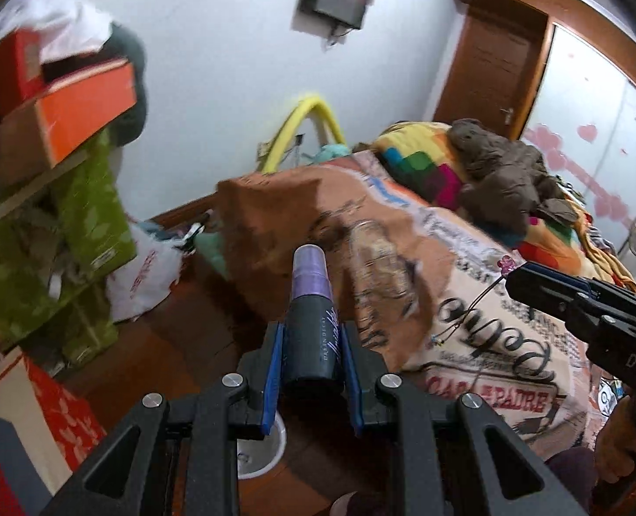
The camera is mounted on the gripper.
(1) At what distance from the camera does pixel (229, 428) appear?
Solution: Depth: 6.1 cm.
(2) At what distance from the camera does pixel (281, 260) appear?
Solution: Depth: 45.8 cm.
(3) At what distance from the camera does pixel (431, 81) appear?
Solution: Depth: 220.3 cm.
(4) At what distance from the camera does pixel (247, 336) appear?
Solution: Depth: 77.7 cm.
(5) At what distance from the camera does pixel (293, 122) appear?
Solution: Depth: 117.5 cm.
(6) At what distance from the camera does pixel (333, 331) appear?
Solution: Depth: 11.1 cm.
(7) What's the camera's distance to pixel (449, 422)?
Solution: Looks like 6.1 cm.
